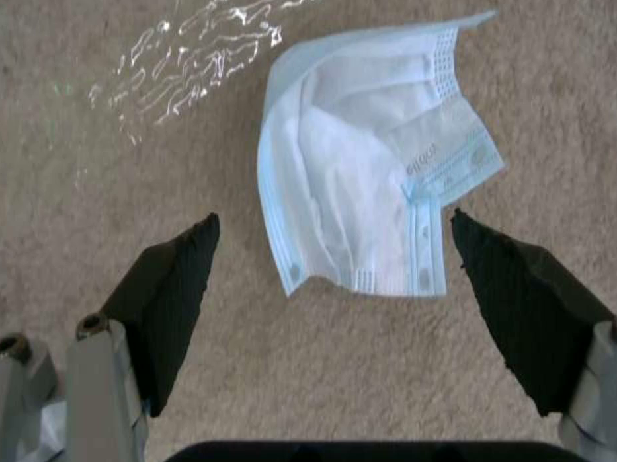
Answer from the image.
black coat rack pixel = not in frame
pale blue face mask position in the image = (x=362, y=192)
